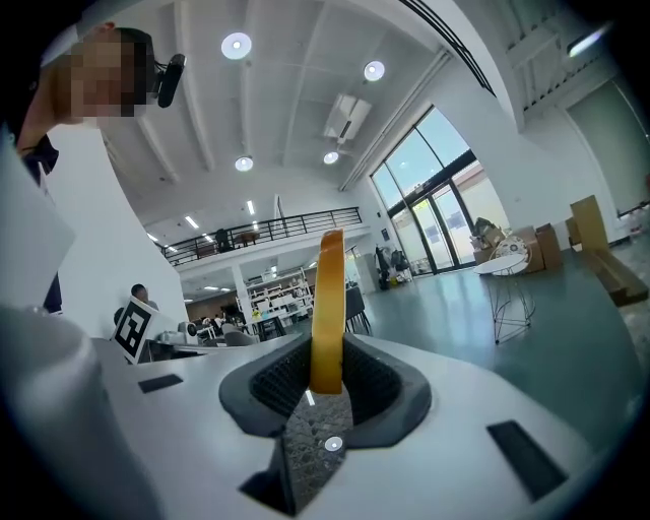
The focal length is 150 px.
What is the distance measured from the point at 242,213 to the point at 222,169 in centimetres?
214.1

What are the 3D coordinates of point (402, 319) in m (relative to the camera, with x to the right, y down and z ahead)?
(1.285, 1.014, 2.350)

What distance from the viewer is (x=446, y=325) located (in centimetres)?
156.9

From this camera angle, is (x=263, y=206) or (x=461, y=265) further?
(x=263, y=206)

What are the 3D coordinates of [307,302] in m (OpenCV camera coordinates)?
(-0.661, 1.470, 5.155)

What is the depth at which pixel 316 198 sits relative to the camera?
6163mm

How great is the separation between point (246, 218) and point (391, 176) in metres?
6.482

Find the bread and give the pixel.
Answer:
[327, 306]

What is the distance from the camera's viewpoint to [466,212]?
2.973 m

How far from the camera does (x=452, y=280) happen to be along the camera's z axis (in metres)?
2.983

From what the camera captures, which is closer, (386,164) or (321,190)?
(386,164)

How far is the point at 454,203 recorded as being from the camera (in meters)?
3.200

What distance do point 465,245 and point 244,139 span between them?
7.137 metres

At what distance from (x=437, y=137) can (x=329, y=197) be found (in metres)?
4.451

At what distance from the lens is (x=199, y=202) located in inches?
181.73

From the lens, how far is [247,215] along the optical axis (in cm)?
657.5

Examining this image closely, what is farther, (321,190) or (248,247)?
(321,190)

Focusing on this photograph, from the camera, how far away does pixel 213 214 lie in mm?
5651
